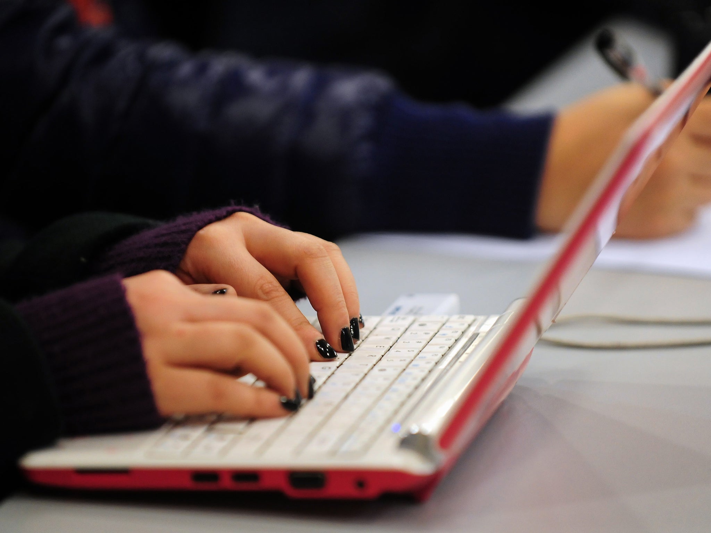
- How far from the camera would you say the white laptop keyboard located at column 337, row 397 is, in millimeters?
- That's 404mm.
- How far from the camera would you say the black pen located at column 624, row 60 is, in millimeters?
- That's 734mm.
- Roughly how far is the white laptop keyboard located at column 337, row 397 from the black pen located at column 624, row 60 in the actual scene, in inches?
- approx 17.4in
